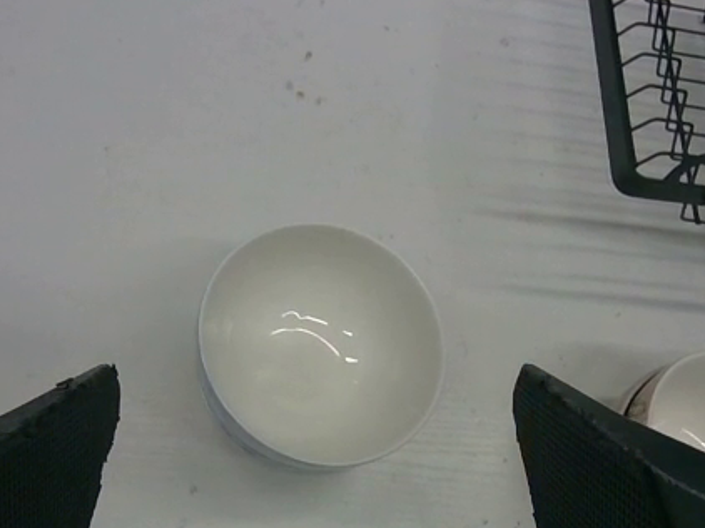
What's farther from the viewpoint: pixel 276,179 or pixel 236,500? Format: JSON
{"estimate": "pixel 276,179"}
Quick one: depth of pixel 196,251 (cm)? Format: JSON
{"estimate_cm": 42.3}
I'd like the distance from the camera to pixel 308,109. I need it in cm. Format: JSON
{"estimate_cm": 48.2}
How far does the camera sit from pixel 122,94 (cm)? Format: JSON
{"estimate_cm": 46.1}
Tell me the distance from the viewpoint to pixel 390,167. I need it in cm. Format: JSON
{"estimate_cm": 47.3}
